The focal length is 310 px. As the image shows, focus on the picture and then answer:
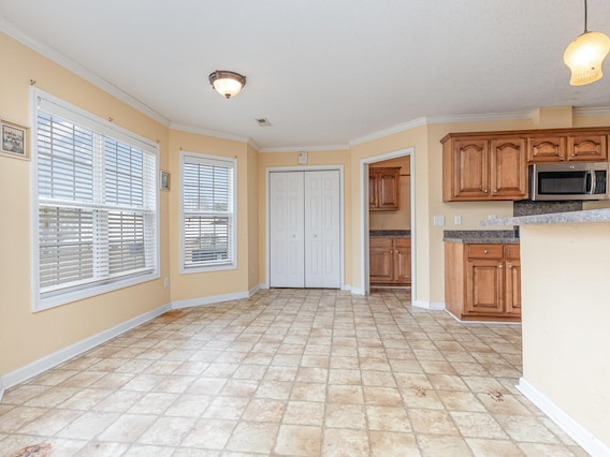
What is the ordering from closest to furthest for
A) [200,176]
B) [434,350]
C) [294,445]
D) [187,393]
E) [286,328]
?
[294,445] → [187,393] → [434,350] → [286,328] → [200,176]

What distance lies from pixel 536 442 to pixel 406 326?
6.13 feet

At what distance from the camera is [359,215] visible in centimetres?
513

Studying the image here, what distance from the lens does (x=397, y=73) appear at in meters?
2.92

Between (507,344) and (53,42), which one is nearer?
(53,42)

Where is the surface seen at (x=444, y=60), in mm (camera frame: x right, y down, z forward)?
(1197, -1450, 2712)

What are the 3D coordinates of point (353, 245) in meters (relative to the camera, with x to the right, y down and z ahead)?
(0.81, 0.28, 5.25)

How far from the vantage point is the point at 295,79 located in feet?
9.93

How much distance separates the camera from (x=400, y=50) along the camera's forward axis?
2548 mm

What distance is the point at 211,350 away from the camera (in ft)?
9.11

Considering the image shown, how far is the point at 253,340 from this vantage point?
119 inches

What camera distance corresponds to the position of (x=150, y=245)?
3.84 m

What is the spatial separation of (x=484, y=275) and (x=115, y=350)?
383cm

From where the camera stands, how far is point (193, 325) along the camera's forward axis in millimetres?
3493

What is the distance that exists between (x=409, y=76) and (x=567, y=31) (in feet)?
3.76

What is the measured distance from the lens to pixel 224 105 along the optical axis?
364 cm

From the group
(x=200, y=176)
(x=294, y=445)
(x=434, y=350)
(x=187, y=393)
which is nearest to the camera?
(x=294, y=445)

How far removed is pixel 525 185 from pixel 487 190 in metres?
0.43

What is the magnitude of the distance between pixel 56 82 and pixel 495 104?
14.6 feet

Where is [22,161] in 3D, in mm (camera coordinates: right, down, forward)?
(-2050, -486, 2219)

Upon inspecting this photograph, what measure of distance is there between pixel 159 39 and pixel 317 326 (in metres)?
3.03

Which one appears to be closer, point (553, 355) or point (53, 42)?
point (553, 355)
